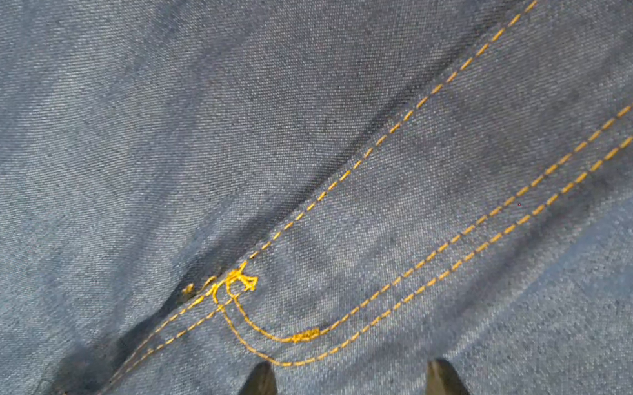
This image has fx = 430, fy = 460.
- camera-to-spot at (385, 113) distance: 13.5 cm.
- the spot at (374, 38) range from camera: 12.9 cm.
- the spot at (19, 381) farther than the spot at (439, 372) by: 12.6 cm.
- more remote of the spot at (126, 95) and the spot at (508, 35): The spot at (126, 95).
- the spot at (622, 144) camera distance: 11.2 cm.
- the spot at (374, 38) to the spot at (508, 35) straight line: 3.9 cm.
